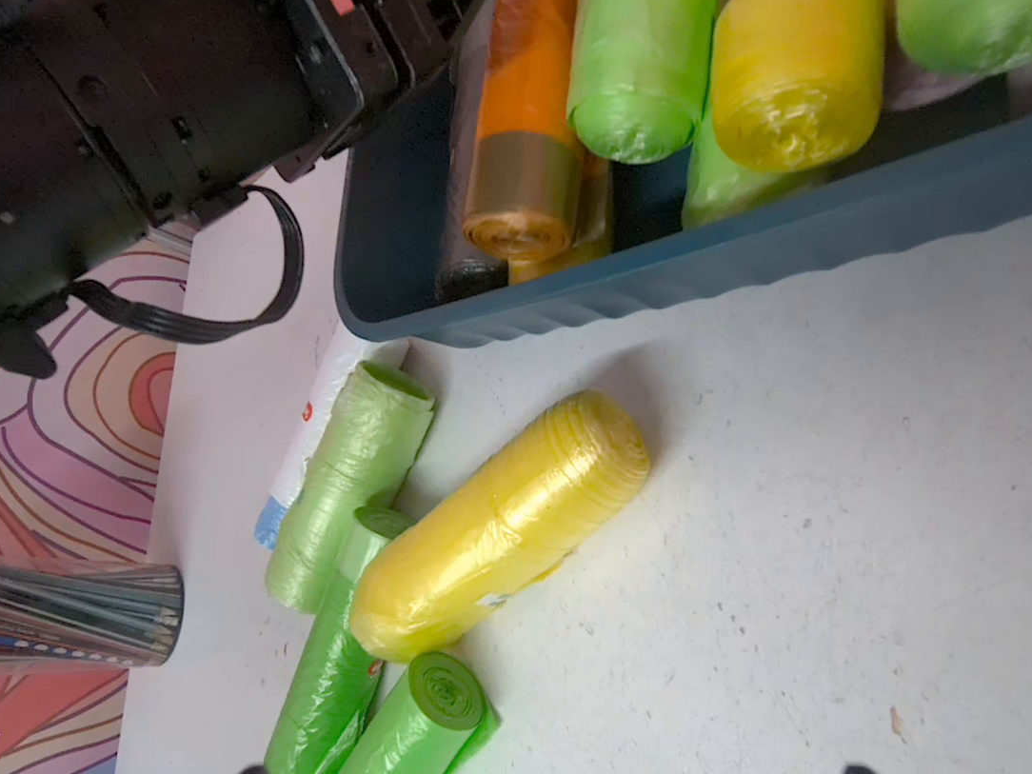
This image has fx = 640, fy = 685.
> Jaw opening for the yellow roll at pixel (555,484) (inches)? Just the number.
2.0
